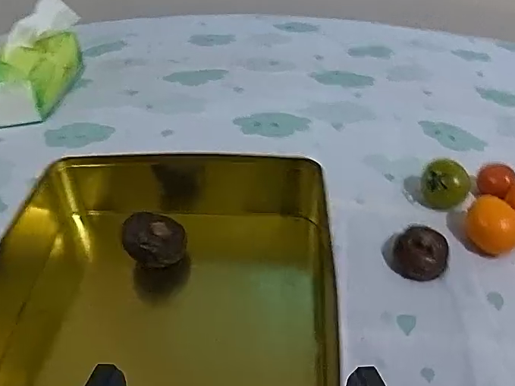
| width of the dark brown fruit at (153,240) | 3.8 centimeters |
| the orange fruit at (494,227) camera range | 26.3 centimeters |
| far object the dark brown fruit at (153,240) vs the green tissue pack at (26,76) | the green tissue pack |
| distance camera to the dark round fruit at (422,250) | 26.0 centimeters |
